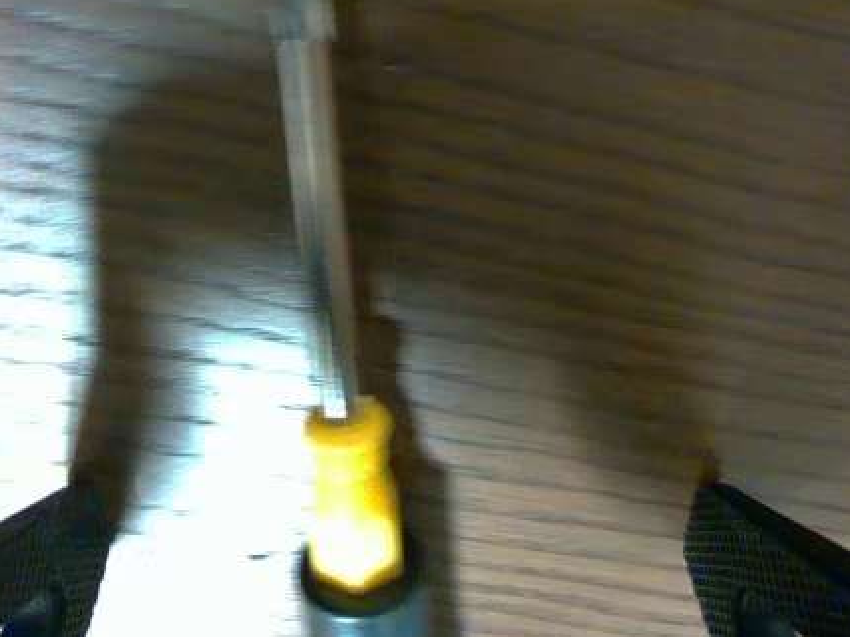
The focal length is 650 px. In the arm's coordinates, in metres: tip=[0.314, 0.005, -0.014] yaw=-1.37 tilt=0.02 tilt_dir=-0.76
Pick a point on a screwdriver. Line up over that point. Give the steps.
Screwdriver: pixel (363, 582)
Spot straight below the gripper: (388, 539)
Offset right in the image ≈ -0.003 m
Offset up in the image ≈ 0.004 m
Image right, in the arm's axes = (cos(yaw), sin(yaw)) = (cos(-1.37), sin(-1.37)) = (0.199, -0.980)
Image up, in the arm's axes = (-sin(yaw), cos(yaw)) = (0.980, 0.199)
Move = offset right × image right + offset up × image up = -0.003 × (0.199, -0.980) + 0.004 × (0.980, 0.199) = (0.003, 0.004) m
Goal = tip + move = (0.314, 0.005) + (0.003, 0.004) = (0.317, 0.009) m
Distance to move = √(0.003² + 0.004²) = 0.005 m
Lined up before the move (within 0.02 m)? 0.005 < 0.02, so yes
